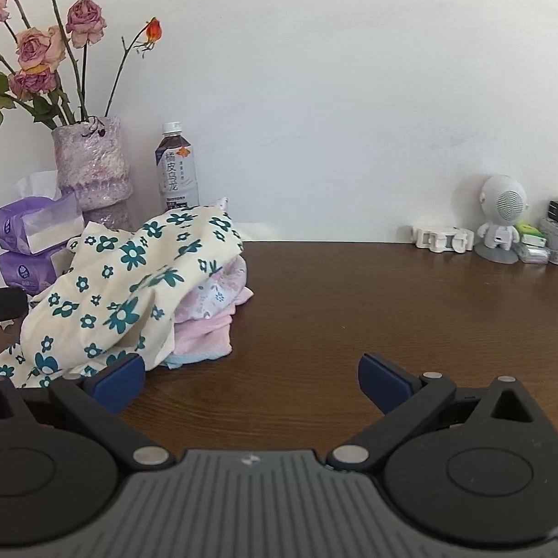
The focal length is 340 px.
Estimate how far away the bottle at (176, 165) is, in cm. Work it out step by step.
Physical span ≈ 5.9 cm
Opposite edges: (156, 168), (194, 163)
Span in pixels = √((194 − 156)² + (168 − 163)²) = 38 px
Distance = focal length × physical span ÷ span in pixels = 340 × 5.9 ÷ 38 = 52.8 cm
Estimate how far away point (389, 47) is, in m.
0.410
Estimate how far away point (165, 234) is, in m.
0.356
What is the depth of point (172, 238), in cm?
34.0
